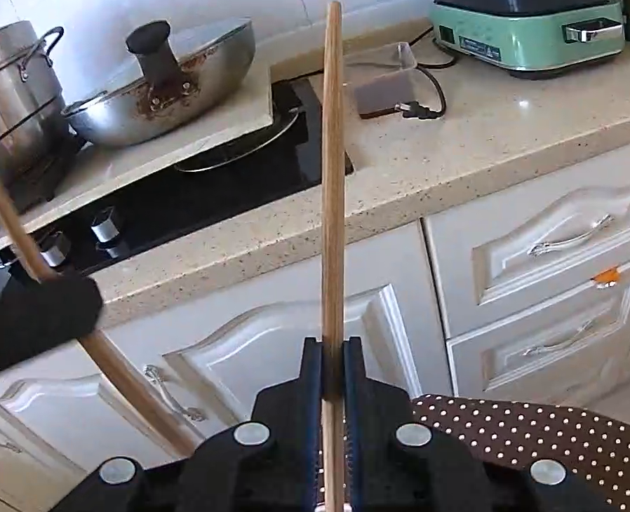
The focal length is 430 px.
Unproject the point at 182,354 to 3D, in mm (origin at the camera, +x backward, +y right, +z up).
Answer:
(-526, -170, -126)

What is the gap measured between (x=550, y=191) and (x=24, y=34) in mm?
802

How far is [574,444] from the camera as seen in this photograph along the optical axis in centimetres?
25.9

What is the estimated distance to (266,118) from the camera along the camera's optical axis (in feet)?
1.585

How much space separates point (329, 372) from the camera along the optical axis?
0.383ft

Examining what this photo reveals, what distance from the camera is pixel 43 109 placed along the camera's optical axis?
57.3 centimetres

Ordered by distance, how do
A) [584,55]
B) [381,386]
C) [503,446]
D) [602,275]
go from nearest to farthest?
[381,386], [503,446], [584,55], [602,275]

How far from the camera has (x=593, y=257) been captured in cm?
52.3

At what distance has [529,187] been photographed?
43.5 cm

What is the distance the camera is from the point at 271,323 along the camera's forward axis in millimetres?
510

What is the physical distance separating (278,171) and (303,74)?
16.54 inches

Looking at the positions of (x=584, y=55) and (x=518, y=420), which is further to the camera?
(x=584, y=55)

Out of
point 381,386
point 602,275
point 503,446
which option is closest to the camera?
point 381,386

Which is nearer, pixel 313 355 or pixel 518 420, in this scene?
pixel 313 355

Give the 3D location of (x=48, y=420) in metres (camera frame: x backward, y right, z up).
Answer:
(-0.599, -0.458, -0.283)

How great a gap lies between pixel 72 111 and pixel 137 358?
0.352m

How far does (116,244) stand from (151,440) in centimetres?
34.7

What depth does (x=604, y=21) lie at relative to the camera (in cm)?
43.3

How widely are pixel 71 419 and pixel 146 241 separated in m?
0.358

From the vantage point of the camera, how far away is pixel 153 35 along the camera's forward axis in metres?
0.271

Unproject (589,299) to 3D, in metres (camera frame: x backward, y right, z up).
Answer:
(-0.576, 0.427, -0.072)

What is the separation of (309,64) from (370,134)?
0.403 metres

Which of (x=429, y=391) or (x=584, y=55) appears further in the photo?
(x=429, y=391)
